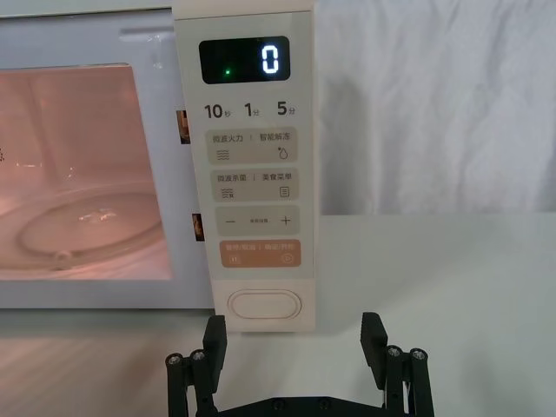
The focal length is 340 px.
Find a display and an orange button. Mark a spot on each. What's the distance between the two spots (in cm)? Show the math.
Display: pixel (249, 60), depth ≈ 20.0 cm
Orange button: pixel (238, 254), depth ≈ 25.2 cm
Offset in the image plane ≈ 12.1 cm
Depth offset = 25.2 - 20.0 = 5.2 cm
Straight-line distance = sqrt(offset in the image plane^2 + depth offset^2) = sqrt(12.1^2 + 5.2^2) = 13.2 cm
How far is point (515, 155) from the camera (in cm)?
54.7
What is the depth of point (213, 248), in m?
0.251
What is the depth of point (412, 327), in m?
0.298
